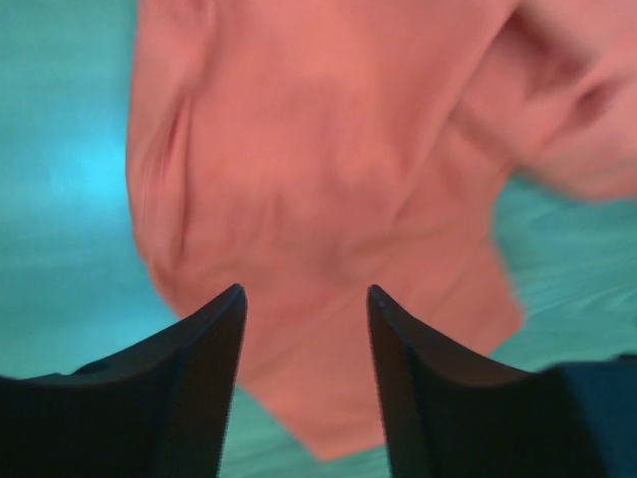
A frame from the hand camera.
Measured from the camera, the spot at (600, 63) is 10.2 in away.
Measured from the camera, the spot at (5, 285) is 8.2 in away.
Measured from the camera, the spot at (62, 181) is 8.2 in away.
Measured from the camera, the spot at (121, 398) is 2.2 in away.
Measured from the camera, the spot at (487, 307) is 10.3 in away.
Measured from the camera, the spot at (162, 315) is 8.8 in away.
